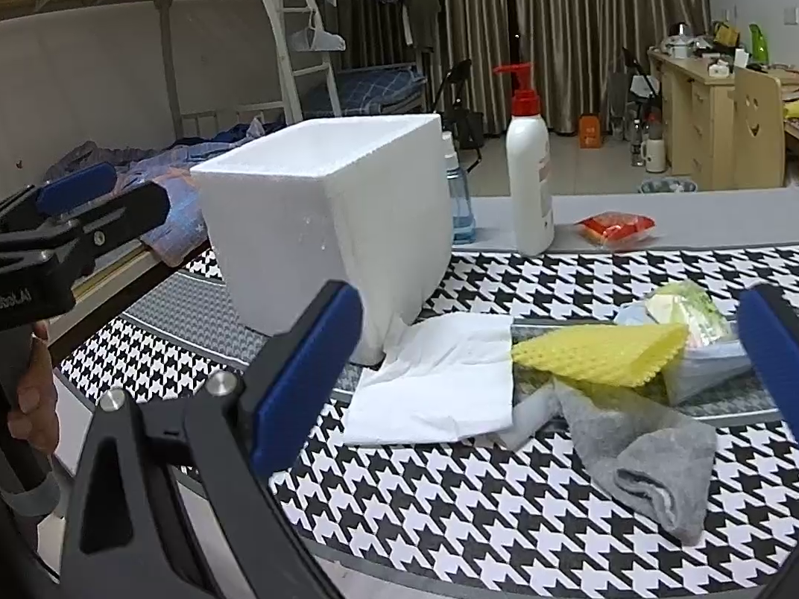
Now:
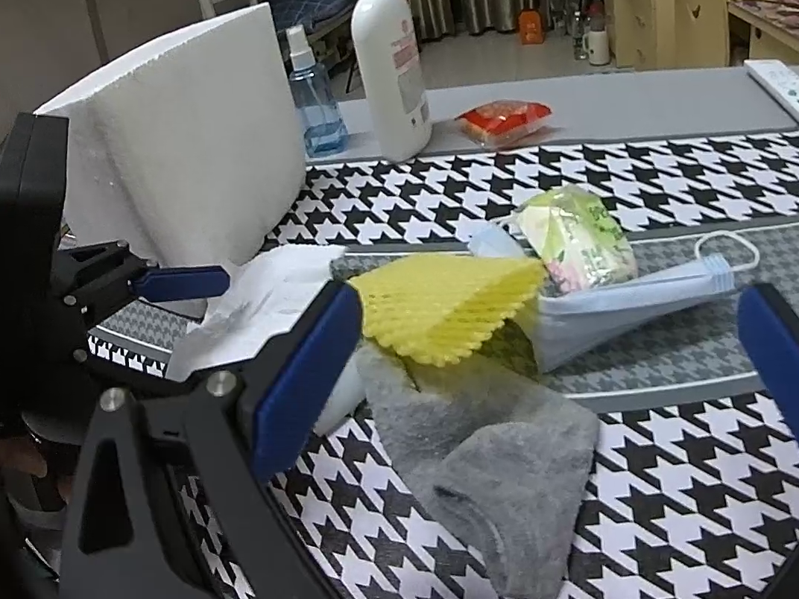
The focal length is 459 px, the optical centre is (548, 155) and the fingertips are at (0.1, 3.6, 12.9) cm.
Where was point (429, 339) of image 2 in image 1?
[629, 368]
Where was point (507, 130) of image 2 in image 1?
[623, 237]
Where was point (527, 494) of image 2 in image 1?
[681, 468]
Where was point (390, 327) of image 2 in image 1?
[591, 365]
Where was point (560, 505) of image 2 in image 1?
[701, 475]
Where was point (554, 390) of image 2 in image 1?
[683, 413]
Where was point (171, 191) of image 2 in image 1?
[371, 260]
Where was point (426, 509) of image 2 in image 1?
[602, 492]
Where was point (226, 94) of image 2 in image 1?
[412, 186]
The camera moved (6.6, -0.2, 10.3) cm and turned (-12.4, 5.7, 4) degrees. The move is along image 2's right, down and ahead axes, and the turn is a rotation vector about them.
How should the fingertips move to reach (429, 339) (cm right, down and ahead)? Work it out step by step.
Match in image 1: (629, 368)
Lens distortion: too large to triangulate
Depth ≈ 14.2 cm
Right of the camera ≈ -4.0 cm
Down from the camera ≈ 6.2 cm
Offset = (right, down, depth) - fingertips = (-4.0, 6.2, 14.2) - (0.1, 3.6, 12.9) = (-4.1, 2.6, 1.3) cm
Between the fingers? no
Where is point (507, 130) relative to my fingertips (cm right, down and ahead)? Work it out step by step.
Match in image 1: (623, 237)
Lens distortion: small
Corrected for the turn = (623, 237) rotated by (12.4, -5.7, -4) degrees = (578, 133)
Shift in x = 578 - 507 = 71 px
Pixels from centre = 578 - 548 = 30 px
Depth = (focal length × move right - pixels from centre × move ahead) / shift = (459 × 6.6 - 30 × 10.3) / 71 = (3029.4 - 309) / 71 = 2720.4 / 71 = 38.3 cm
Right of the camera = (x - centre x) × depth / focal length = (507 - 548) × 38.3 / 459 = -3.4 cm
Down from the camera = (y - centre y) × depth / focal length = (130 - 155) × 38.3 / 459 = -2.1 cm
Offset = (right, down, depth) - fingertips = (-3.4, -2.1, 38.3) - (0.1, 3.6, 12.9) = (-3.5, -5.7, 25.4) cm
Between the fingers? no
